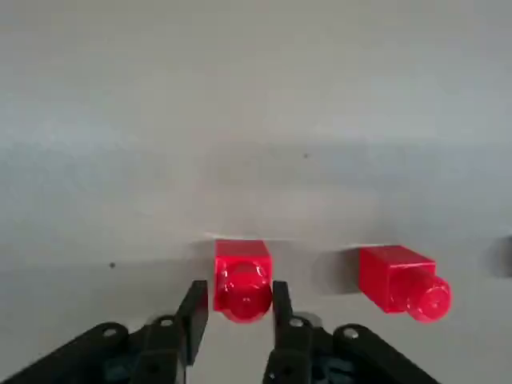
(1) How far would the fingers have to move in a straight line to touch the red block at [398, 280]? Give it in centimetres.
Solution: Close to 9.3 centimetres.
